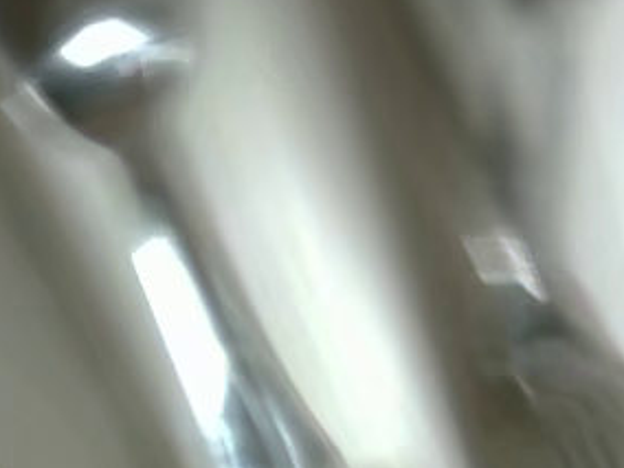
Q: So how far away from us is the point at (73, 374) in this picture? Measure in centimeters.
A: It's 19.0 cm away.
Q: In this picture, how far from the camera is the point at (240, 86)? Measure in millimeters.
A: 174 mm.
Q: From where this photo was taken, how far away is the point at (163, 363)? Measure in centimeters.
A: Maybe 20.3 cm.
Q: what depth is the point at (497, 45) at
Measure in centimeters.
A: About 17.9 cm.
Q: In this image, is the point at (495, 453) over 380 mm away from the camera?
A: no
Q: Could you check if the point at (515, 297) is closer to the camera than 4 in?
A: no
